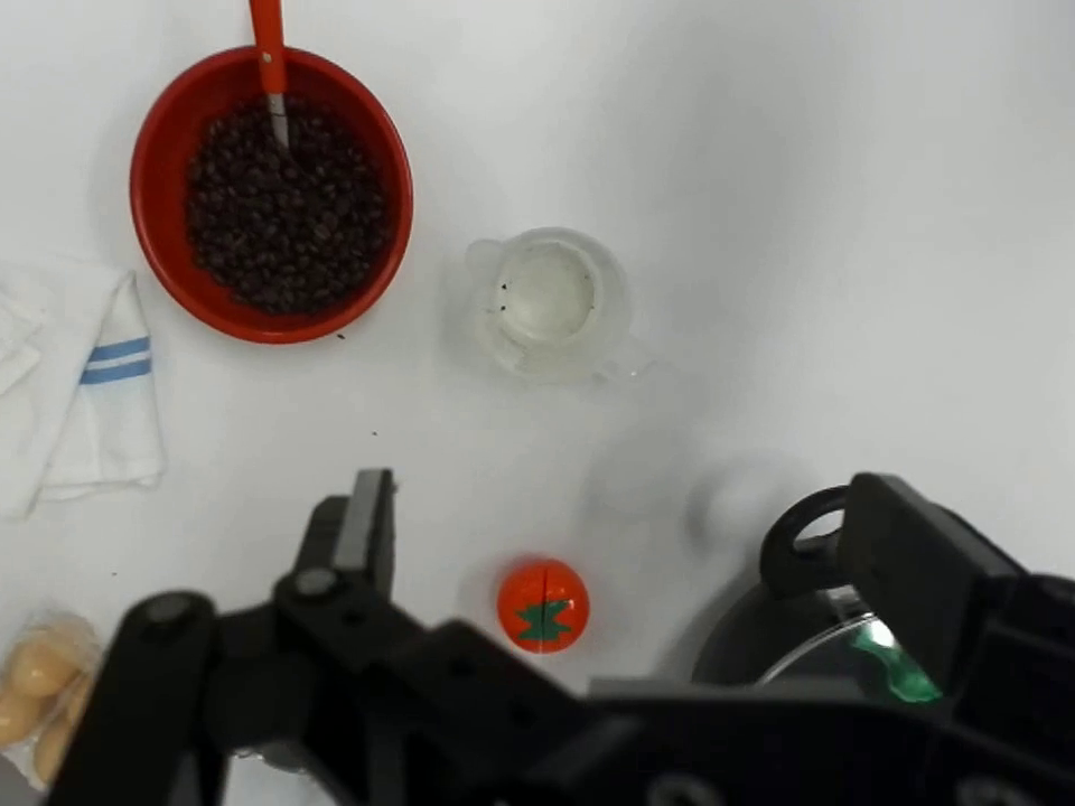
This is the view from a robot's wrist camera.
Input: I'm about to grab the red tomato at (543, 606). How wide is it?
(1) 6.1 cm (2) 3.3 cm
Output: (1) 6.1 cm
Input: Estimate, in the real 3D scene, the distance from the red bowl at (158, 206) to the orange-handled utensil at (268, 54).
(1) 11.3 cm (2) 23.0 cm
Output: (1) 11.3 cm
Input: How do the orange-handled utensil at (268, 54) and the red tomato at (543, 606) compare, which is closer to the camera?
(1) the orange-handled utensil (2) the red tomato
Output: (1) the orange-handled utensil
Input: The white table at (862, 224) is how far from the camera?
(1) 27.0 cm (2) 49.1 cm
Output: (2) 49.1 cm
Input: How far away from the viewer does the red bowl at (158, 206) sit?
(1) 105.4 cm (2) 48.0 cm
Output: (2) 48.0 cm
